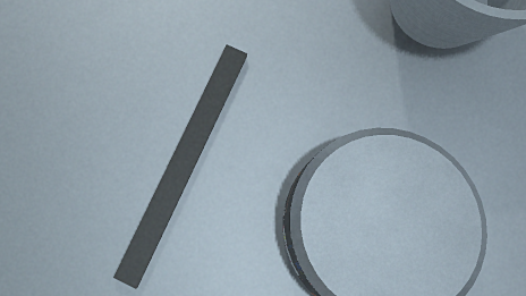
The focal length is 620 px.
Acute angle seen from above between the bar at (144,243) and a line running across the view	66°
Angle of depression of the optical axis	79°
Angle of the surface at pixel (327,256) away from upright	90°
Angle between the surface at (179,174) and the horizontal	0°
